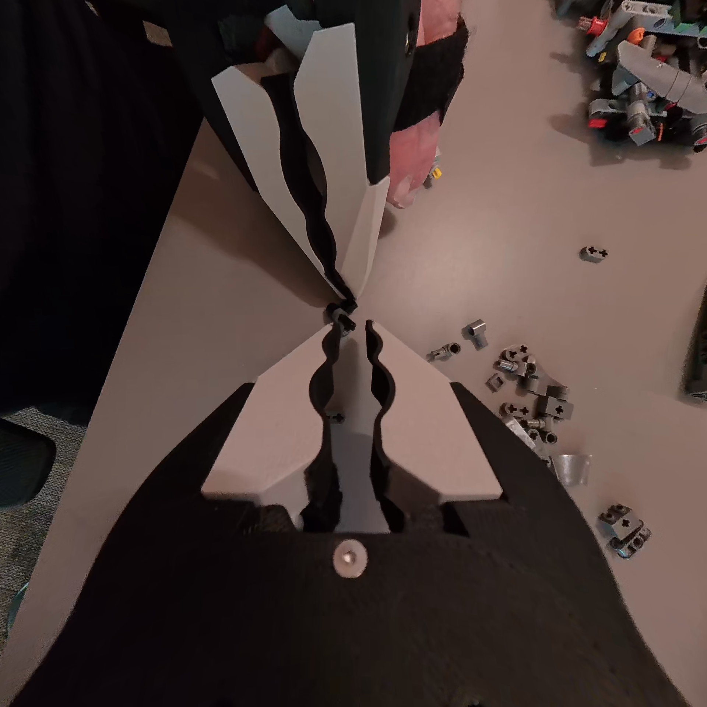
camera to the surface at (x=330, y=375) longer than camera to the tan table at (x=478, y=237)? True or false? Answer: False.
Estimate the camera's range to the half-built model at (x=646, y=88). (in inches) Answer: That's 7.0 in.
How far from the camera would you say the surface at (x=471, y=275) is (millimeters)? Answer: Roughly 179 mm.
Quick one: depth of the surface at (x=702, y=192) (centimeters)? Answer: About 19.7 cm from the camera.
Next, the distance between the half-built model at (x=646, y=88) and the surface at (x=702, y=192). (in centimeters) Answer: Just about 7.9 cm.
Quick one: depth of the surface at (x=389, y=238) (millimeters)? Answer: Somewhere near 176 mm.
